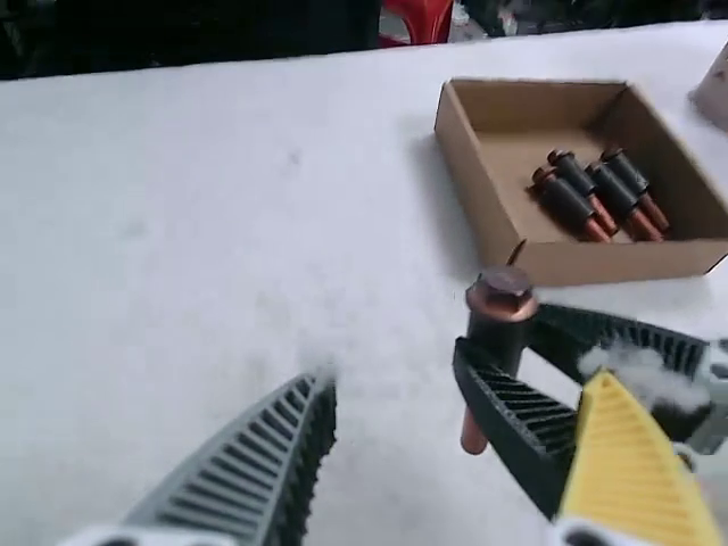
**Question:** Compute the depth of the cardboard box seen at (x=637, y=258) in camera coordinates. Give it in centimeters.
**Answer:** 30.5 centimeters.

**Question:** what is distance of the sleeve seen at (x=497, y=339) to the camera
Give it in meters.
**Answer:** 0.150 meters.

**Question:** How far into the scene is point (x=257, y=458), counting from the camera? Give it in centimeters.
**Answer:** 9.4 centimeters.

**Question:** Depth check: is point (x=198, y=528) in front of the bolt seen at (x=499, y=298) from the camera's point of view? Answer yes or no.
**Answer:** Yes.

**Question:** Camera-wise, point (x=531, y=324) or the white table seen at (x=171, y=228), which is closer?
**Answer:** Point (x=531, y=324).

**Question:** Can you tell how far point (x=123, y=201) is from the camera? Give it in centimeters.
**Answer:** 32.7 centimeters.

